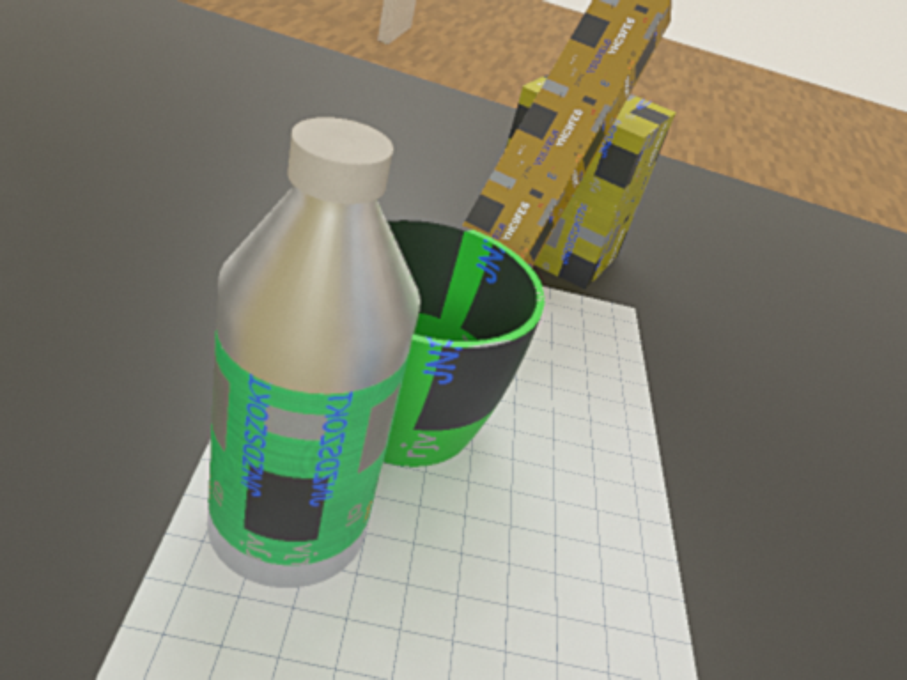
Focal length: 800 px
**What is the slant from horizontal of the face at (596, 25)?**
48 degrees

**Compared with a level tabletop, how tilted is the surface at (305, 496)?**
90 degrees

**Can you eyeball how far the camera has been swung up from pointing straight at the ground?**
53 degrees

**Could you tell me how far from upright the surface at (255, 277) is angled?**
30 degrees

